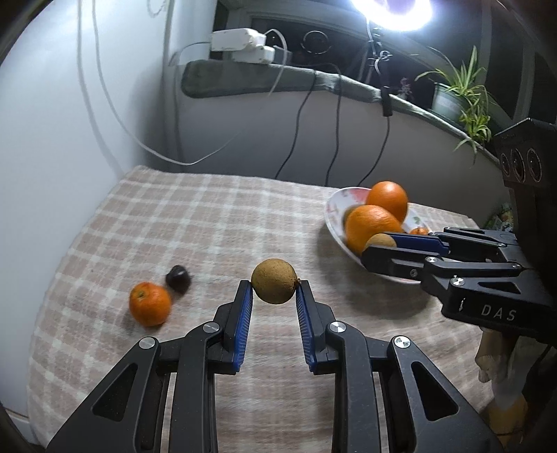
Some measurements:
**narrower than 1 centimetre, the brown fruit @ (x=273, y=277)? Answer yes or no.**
no

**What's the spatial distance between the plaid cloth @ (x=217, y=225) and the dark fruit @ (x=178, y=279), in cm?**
9.7

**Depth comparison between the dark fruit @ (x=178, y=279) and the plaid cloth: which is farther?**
plaid cloth

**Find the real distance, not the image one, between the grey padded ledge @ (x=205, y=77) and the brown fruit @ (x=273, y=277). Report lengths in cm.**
44.2

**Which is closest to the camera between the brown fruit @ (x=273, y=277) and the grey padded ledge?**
brown fruit

